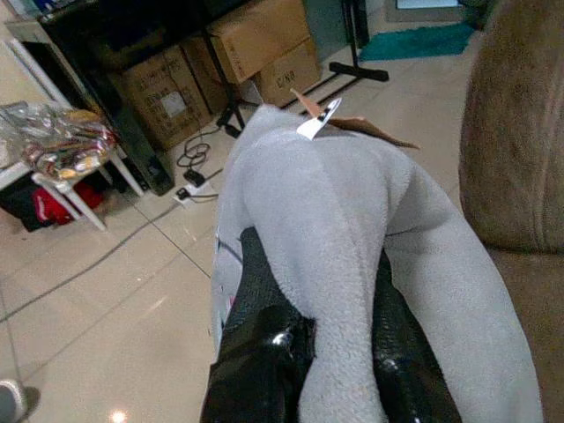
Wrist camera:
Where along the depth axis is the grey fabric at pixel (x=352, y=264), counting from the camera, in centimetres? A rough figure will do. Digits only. 6
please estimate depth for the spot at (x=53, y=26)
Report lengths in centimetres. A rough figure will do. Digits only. 101
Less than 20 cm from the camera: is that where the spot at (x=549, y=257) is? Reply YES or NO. NO
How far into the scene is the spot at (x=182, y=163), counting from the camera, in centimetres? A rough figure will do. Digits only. 152
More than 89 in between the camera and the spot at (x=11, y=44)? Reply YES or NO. NO
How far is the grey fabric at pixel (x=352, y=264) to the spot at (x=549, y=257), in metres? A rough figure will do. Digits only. 0.45
